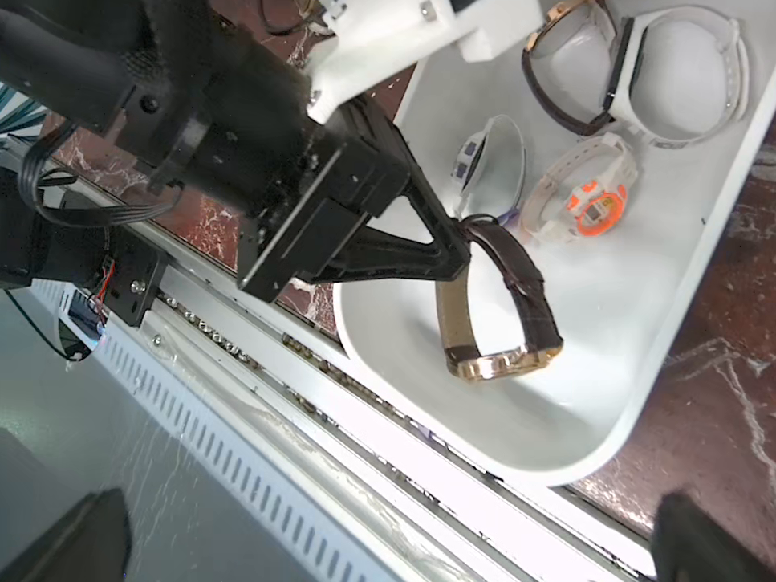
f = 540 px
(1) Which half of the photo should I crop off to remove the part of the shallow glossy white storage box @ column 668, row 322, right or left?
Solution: right
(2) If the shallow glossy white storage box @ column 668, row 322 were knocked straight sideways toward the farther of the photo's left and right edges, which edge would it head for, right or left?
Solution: left
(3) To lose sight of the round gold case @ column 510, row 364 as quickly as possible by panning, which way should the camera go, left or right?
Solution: left
